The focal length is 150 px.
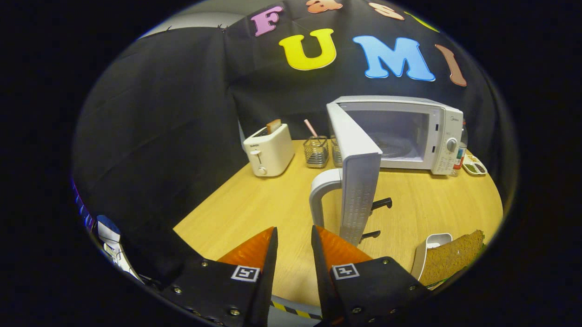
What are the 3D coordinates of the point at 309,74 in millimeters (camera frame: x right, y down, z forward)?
(90, -513, 631)

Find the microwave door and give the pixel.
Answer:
[357,168]

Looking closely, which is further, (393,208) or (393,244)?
(393,208)

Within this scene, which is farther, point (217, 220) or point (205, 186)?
point (205, 186)

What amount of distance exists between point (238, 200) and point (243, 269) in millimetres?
439

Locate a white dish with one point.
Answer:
(432, 244)

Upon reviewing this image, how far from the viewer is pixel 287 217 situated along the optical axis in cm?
35.8

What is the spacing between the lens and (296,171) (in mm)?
546

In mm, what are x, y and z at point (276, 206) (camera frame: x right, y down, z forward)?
(-41, 137, 406)

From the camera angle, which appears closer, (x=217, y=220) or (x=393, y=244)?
(x=393, y=244)

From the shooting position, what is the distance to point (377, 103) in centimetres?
30.9

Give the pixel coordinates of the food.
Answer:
(451,258)

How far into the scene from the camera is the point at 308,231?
304 mm

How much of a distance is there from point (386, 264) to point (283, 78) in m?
0.878

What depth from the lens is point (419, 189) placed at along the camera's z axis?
296mm

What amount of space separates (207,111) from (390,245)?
983 mm

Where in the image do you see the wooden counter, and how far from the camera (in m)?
(252, 205), 0.433 m

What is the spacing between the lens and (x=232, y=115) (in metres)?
0.861

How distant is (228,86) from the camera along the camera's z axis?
2.584 feet

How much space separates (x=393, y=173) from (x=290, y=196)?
0.325 metres

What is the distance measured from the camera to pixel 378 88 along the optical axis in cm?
52.5

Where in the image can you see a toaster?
(269, 152)
